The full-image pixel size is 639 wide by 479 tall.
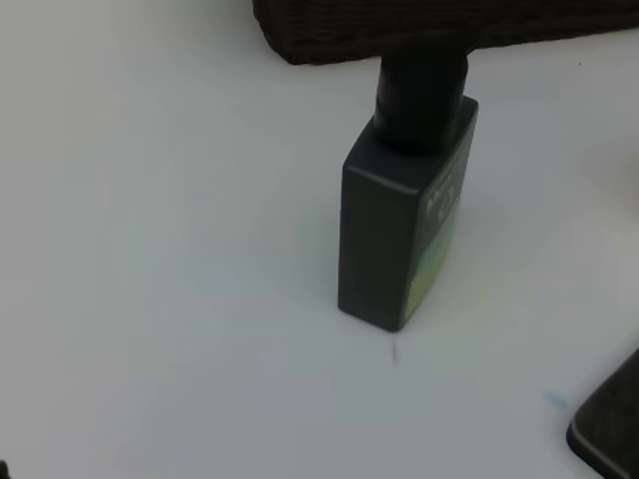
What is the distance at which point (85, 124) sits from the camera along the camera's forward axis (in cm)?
50.9

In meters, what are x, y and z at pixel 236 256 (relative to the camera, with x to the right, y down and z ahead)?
(-0.042, 0.009, 0.454)

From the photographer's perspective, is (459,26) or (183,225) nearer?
(183,225)

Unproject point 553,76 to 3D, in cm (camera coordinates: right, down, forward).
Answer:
(13.5, -9.5, 53.7)

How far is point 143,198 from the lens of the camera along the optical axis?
477mm

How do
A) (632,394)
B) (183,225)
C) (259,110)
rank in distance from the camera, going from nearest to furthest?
(632,394) < (183,225) < (259,110)

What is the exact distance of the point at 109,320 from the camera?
430 mm

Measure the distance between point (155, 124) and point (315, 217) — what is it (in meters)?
0.112

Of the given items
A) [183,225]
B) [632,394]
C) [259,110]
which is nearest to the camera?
[632,394]

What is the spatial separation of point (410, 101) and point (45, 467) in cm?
21.7

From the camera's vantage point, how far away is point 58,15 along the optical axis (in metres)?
0.563

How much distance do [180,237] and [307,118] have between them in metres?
0.107

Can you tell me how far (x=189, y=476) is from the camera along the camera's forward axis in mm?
383

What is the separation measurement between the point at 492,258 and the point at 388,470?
0.127 meters

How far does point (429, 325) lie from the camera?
0.432m

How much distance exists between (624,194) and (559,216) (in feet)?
0.128

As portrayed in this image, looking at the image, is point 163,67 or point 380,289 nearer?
point 380,289

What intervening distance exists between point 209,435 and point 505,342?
144mm

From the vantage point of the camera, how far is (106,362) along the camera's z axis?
416 millimetres

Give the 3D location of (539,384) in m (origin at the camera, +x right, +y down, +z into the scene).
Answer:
(0.099, 0.066, 0.413)

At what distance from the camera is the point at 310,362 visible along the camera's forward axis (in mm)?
418

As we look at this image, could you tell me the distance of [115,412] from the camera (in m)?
0.401

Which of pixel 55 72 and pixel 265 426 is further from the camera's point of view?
pixel 55 72
